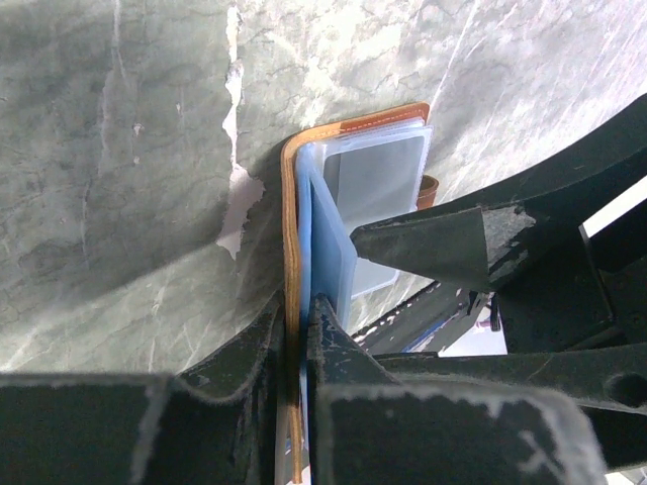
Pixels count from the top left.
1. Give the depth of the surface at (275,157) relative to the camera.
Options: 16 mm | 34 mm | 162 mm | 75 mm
162 mm
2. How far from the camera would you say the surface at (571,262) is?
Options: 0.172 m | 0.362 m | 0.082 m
0.172 m
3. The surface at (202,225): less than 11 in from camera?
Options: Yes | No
Yes
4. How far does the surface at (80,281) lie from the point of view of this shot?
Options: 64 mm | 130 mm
130 mm
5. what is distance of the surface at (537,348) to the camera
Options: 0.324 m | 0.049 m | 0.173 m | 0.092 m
0.173 m
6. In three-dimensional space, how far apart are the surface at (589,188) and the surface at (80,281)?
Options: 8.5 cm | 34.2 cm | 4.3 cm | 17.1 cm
17.1 cm
